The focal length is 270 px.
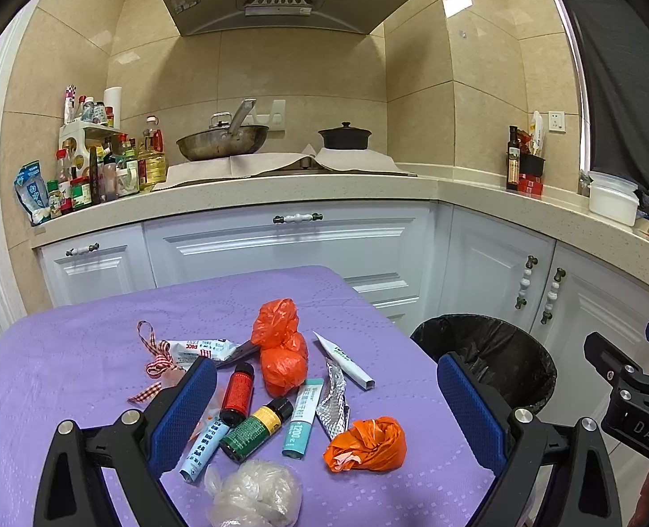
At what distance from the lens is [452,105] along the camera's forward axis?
736 millimetres

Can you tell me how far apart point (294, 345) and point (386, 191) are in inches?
21.38

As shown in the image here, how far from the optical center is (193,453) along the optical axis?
5.93 inches

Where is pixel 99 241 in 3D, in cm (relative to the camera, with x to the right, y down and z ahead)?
(-58.3, -7.0, 52.9)

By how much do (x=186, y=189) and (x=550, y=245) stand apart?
0.784 metres

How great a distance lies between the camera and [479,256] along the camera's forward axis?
24.31 inches

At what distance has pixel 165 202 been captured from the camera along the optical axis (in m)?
0.551

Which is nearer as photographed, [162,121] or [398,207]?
[398,207]

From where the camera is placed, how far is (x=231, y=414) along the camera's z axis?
0.192m

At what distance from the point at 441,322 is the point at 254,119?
1.002 metres

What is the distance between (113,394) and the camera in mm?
204

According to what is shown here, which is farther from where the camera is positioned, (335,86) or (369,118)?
(369,118)

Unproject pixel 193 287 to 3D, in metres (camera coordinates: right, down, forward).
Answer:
(-0.240, 0.041, 0.459)

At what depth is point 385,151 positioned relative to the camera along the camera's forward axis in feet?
4.053

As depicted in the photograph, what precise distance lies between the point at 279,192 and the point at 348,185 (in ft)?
0.549

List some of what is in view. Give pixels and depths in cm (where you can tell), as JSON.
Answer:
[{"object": "teal tube", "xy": [302, 418], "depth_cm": 20.0}, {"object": "green bottle", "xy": [256, 429], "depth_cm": 17.8}, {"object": "clear crumpled plastic bag", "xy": [252, 501]}, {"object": "checked ribbon", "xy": [156, 362], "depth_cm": 21.4}, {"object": "white tube", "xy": [345, 362], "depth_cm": 25.6}, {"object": "red bottle", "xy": [237, 392], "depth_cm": 21.2}]

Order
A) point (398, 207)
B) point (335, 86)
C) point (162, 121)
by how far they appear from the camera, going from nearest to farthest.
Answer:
point (398, 207) → point (162, 121) → point (335, 86)

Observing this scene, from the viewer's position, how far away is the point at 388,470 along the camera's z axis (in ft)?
0.516
